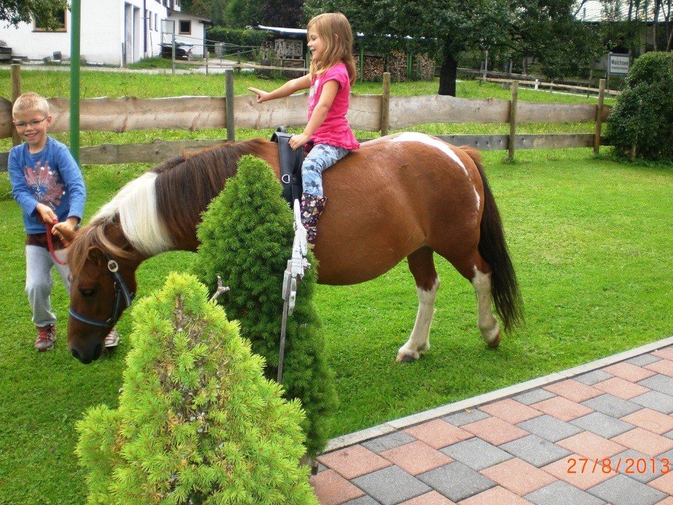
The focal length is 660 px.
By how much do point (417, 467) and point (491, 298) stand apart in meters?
1.88

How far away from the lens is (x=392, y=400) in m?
4.00

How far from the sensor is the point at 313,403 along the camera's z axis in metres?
2.70

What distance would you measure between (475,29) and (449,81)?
10.3 ft

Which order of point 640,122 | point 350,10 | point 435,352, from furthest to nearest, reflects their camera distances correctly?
point 350,10
point 640,122
point 435,352

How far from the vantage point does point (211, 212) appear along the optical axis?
2.68 meters

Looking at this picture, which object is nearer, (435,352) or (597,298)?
(435,352)

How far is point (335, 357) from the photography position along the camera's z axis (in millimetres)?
4612

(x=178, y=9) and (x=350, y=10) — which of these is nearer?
(x=350, y=10)

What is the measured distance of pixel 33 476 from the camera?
3.15 metres

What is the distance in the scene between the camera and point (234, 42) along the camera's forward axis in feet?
157

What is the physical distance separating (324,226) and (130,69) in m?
26.4

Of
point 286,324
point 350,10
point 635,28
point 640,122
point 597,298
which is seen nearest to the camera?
point 286,324

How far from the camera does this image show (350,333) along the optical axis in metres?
5.04

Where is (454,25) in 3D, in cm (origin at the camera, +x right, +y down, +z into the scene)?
(399, -771, 2210)

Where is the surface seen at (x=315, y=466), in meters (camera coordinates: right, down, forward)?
(-0.09, 0.96, 2.94)

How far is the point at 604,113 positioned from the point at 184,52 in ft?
101

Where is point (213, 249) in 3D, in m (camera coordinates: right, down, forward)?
(-0.48, -0.01, 2.59)

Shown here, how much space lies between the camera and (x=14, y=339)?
4669 millimetres

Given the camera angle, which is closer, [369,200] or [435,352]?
[369,200]

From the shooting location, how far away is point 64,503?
296 centimetres

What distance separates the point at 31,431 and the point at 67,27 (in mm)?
29812

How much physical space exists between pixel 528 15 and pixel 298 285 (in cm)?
2345
